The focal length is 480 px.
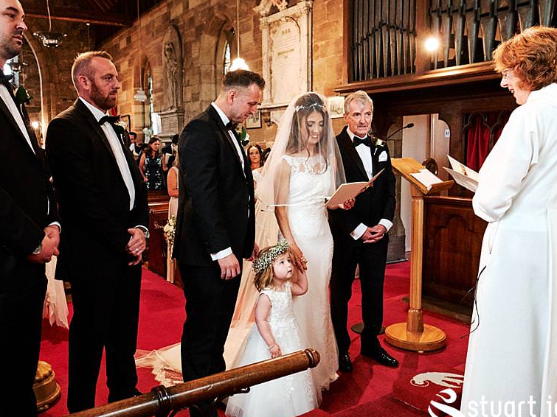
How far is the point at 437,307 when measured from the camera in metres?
4.56

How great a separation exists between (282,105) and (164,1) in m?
5.68

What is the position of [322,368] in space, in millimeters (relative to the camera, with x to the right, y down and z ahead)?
(250, 931, 2843)

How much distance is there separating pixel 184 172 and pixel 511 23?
10.4 feet

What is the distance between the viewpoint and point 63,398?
269cm

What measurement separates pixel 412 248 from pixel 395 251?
288 centimetres

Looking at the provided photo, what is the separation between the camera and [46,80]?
616 inches

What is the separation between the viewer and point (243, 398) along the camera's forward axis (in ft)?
8.07

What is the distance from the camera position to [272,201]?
2.84 metres

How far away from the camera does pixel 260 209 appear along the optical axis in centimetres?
307

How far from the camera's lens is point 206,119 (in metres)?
2.24

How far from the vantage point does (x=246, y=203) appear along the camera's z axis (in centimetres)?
238

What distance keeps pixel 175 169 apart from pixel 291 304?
2.78 meters

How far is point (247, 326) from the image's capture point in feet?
11.2

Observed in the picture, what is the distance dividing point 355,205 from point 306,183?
523 mm

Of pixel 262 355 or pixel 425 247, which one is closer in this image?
pixel 262 355

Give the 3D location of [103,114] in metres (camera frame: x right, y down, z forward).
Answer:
(-0.87, -0.47, 2.32)

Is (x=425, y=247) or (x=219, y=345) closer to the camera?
(x=219, y=345)

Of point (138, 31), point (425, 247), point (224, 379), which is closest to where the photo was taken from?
point (224, 379)

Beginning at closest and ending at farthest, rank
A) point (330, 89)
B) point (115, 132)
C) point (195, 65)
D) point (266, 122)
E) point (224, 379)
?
point (224, 379) → point (115, 132) → point (330, 89) → point (266, 122) → point (195, 65)

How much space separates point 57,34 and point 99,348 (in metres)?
8.95

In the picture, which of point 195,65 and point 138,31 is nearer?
point 195,65

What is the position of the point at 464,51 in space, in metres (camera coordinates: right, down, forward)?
(1.71, -1.45, 4.50)
